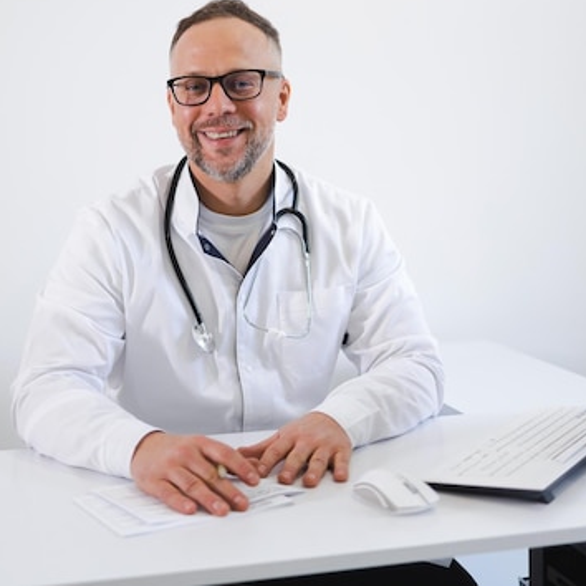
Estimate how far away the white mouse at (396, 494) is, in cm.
121.4
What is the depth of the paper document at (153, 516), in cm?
123.2
